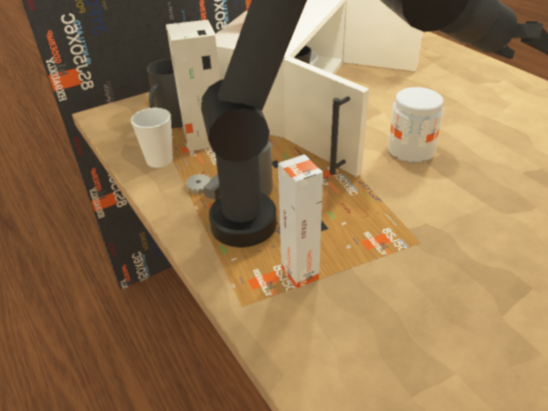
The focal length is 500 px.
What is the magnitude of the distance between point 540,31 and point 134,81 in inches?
35.07

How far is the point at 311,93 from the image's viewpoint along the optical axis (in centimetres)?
86.0

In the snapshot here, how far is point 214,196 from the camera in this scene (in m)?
0.840

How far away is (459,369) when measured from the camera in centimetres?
58.8

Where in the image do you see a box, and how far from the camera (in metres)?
[193,74], 0.864 metres

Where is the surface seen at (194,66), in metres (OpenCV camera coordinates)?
(-0.134, -0.235, 0.855)

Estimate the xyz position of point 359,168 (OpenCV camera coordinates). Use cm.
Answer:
(14.7, -6.4, 86.9)

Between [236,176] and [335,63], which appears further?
[335,63]

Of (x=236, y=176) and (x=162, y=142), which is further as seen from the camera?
(x=162, y=142)

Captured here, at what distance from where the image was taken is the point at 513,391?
565mm

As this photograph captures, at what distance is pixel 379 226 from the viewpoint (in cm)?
78.0

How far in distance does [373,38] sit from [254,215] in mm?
642

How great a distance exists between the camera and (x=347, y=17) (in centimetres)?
116.2

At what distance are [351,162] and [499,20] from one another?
0.343m

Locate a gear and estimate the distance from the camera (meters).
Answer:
(197, 183), 0.874 meters

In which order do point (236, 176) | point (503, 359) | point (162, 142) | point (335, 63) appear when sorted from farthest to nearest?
1. point (335, 63)
2. point (162, 142)
3. point (236, 176)
4. point (503, 359)

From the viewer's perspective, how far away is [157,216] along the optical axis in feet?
2.682

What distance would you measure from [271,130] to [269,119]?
2.3 cm

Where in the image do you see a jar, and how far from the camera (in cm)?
[415,124], 85.1 cm

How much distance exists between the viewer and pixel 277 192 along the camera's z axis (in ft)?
2.797
